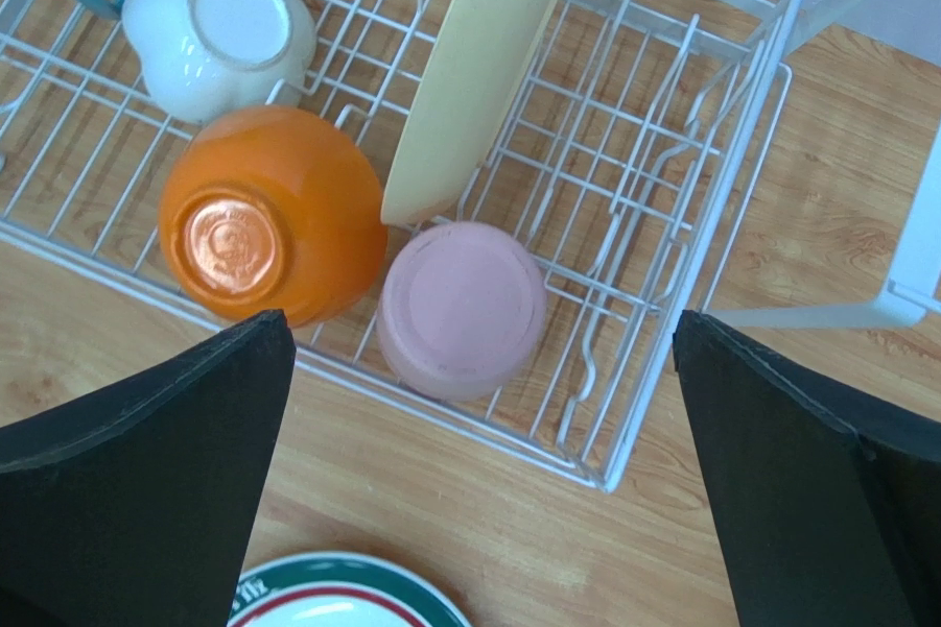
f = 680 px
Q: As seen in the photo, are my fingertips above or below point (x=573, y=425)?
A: In the photo, the fingertips are above point (x=573, y=425).
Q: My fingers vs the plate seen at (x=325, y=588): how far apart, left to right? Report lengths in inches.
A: The horizontal offset in the image from the tool tip to the plate seen at (x=325, y=588) is 3.5 in left.
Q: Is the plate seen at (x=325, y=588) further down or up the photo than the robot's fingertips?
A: In the photo, the plate seen at (x=325, y=588) appears further down.
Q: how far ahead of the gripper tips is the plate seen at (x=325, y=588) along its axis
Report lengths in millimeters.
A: Only counting the approach direction, the plate seen at (x=325, y=588) is forward of the fingertip plane by 9 mm.
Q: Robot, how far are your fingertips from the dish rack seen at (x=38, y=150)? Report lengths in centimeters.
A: The distance from the fingertips to the dish rack seen at (x=38, y=150) is 40.0 cm.
